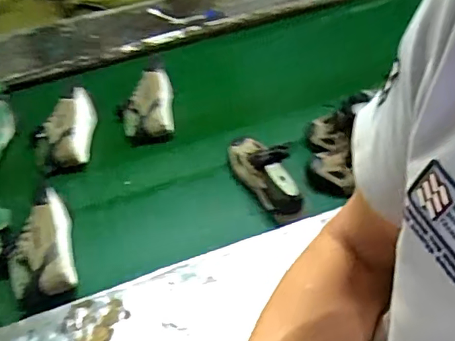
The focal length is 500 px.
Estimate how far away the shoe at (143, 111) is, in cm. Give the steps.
Opposite edges: (146, 69), (146, 143)
Actual size across the view ≈ 19.3 cm
Size in pixels = 143 - 69 = 74 px
Distance = focal length * actual size / size in pixels = 500 * 19.3 / 74 = 130.4 cm
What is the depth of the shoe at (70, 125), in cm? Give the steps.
Opposite edges: (74, 86), (57, 169)
Actual size across the view ≈ 21.7 cm
Size in pixels = sqrt((74 - 57)^2 + (169 - 86)^2) = 85 px
Distance = focal length * actual size / size in pixels = 500 * 21.7 / 85 = 127.6 cm
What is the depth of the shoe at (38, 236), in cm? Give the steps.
Opposite edges: (44, 187), (56, 295)
Actual size across the view ≈ 22.0 cm
Size in pixels = sqrt((56 - 44)^2 + (295 - 187)^2) = 109 px
Distance = focal length * actual size / size in pixels = 500 * 22.0 / 109 = 100.9 cm
